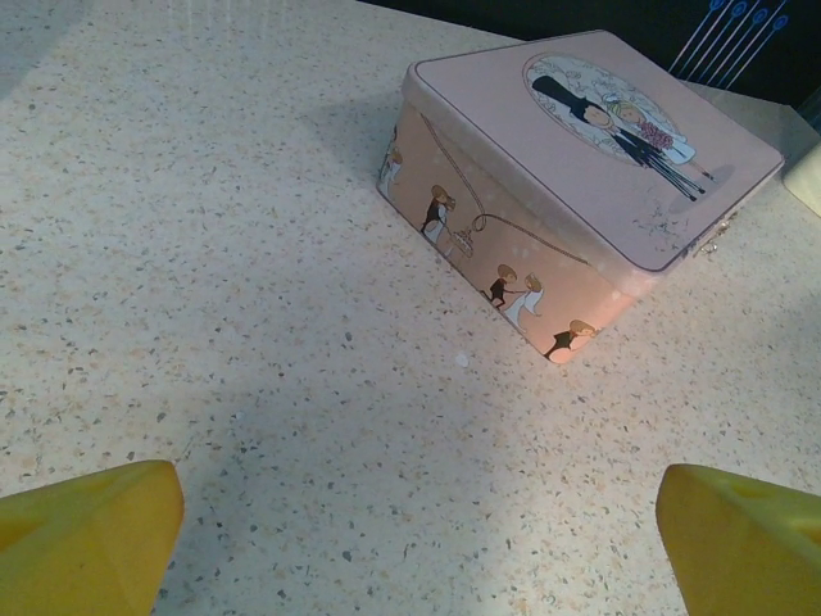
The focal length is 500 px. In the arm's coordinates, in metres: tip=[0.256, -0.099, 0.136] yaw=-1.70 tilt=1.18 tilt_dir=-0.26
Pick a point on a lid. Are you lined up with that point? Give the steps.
Lid: at (617, 154)
Going straight down, the gripper lands at: (311, 600)
Gap right in the picture ≈ 0.132 m
Gap up in the picture ≈ 0.221 m
Picture right, in the arm's axes = (cos(yaw), sin(yaw)) = (cos(-1.70), sin(-1.70)) = (-0.129, -0.992)
Picture up, in the arm's axes = (-sin(yaw), cos(yaw)) = (0.992, -0.129)
Move = gap right * picture right + gap up * picture up = 0.132 * (-0.129, -0.992) + 0.221 * (0.992, -0.129) = (0.202, -0.159) m
Goal = tip + move = (0.256, -0.099) + (0.202, -0.159) = (0.458, -0.258) m
Distance to move = sqrt(0.202^2 + (-0.159)^2) = 0.257 m
Lined up (within 0.02 m)? 0.257 >= 0.02, so no
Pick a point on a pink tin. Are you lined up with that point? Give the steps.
Pink tin: at (554, 163)
Going straight down, the gripper lands at: (311, 600)
Gap right in the picture ≈ 0.086 m
Gap up in the picture ≈ 0.194 m
Picture right, in the arm's axes = (cos(yaw), sin(yaw)) = (cos(-1.70), sin(-1.70)) = (-0.129, -0.992)
Picture up, in the arm's axes = (-sin(yaw), cos(yaw)) = (0.992, -0.129)
Move = gap right * picture right + gap up * picture up = 0.086 * (-0.129, -0.992) + 0.194 * (0.992, -0.129) = (0.181, -0.110) m
Goal = tip + move = (0.256, -0.099) + (0.181, -0.110) = (0.437, -0.209) m
Distance to move = sqrt(0.181^2 + (-0.110)^2) = 0.212 m
Lined up (within 0.02 m)? 0.212 >= 0.02, so no
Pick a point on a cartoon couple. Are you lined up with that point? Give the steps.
Cartoon couple: at (657, 150)
Going straight down, the gripper lands at: (311, 600)
Gap right in the picture ≈ 0.166 m
Gap up in the picture ≈ 0.241 m
Picture right, in the arm's axes = (cos(yaw), sin(yaw)) = (cos(-1.70), sin(-1.70)) = (-0.129, -0.992)
Picture up, in the arm's axes = (-sin(yaw), cos(yaw)) = (0.992, -0.129)
Move = gap right * picture right + gap up * picture up = 0.166 * (-0.129, -0.992) + 0.241 * (0.992, -0.129) = (0.218, -0.196) m
Goal = tip + move = (0.256, -0.099) + (0.218, -0.196) = (0.474, -0.295) m
Distance to move = sqrt(0.218^2 + (-0.196)^2) = 0.293 m
Lined up (within 0.02 m)? 0.293 >= 0.02, so no
